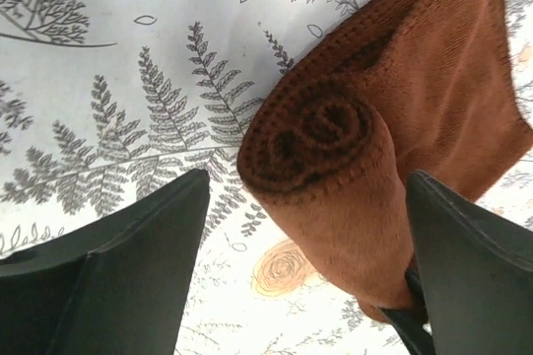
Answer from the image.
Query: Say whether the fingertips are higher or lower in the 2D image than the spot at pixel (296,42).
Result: Lower.
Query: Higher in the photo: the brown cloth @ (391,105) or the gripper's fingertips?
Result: The brown cloth @ (391,105).
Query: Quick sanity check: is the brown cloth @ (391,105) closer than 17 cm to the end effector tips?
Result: Yes.
